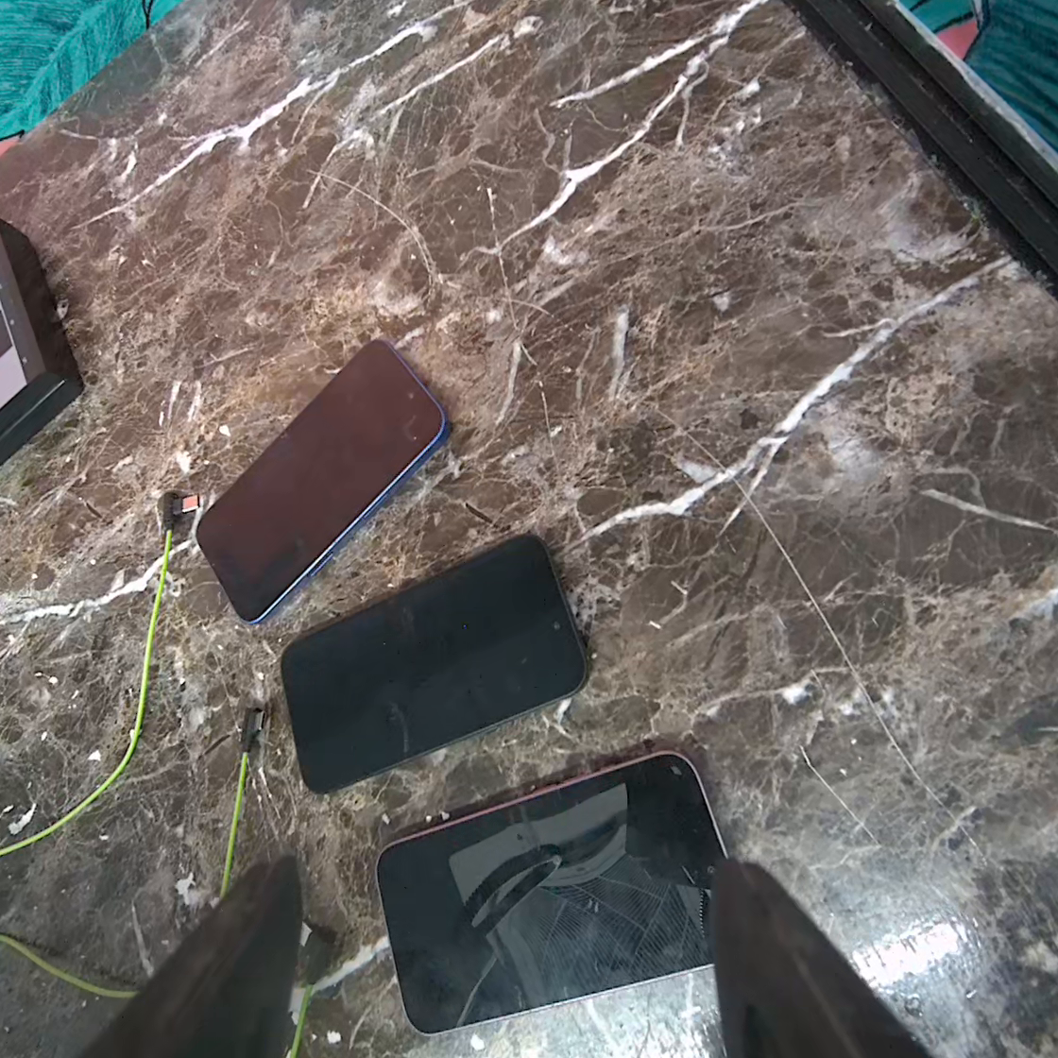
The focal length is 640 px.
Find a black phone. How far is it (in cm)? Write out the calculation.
Position in the image: (465, 651)
Edge pixels: (291, 720), (567, 605)
Size in pixels = √((567 − 291)² + (720 − 605)²) = 299 px
True size ≈ 14.5 cm
Distance = focal length × true size / size in pixels = 640 × 14.5 / 299 = 31.0 cm
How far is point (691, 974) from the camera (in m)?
0.24
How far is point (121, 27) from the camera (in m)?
0.50
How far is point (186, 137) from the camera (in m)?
0.43
